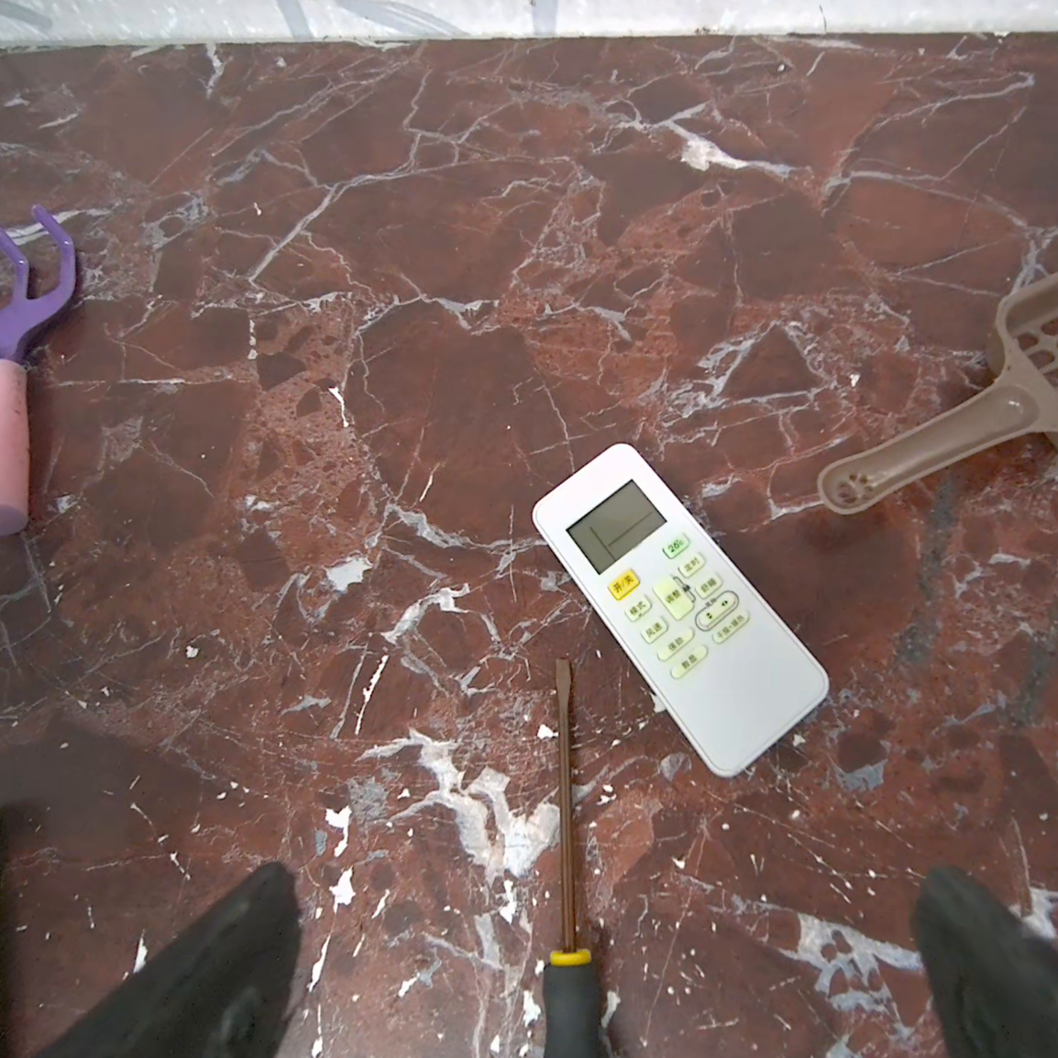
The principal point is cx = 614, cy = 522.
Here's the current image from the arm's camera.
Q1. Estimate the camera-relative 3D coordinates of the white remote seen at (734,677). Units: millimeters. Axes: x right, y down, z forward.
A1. (51, 49, 233)

